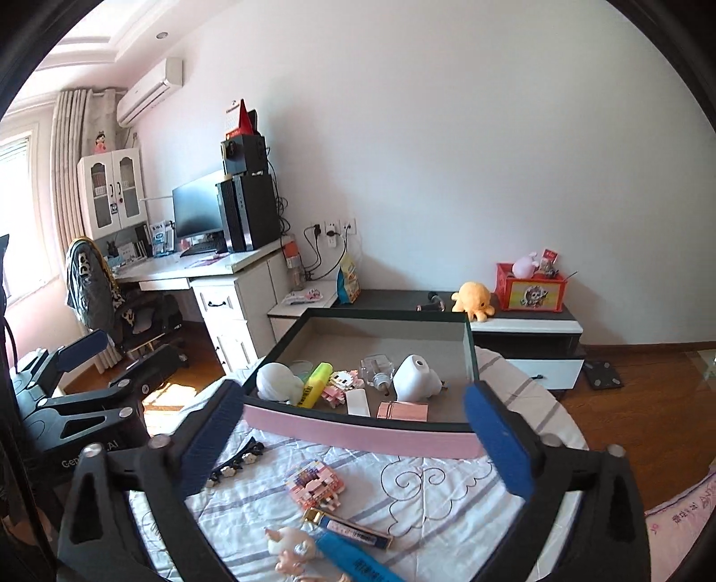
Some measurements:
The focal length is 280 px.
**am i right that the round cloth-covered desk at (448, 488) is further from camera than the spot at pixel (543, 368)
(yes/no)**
No.

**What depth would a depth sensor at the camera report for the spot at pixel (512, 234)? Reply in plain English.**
Roughly 116.8 cm.

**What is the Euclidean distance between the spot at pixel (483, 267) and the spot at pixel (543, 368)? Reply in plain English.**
roughly 58.6 cm

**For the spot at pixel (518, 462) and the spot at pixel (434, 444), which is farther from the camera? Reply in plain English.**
The spot at pixel (434, 444) is deeper.

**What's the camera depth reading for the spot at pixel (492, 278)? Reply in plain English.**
That's 129.1 cm.

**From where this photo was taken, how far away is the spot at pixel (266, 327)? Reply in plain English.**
That's 131.0 cm.

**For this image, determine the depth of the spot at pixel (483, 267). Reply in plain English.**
Depth: 128.2 cm.

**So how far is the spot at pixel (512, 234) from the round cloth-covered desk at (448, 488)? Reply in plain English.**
Estimated: 129.6 cm.

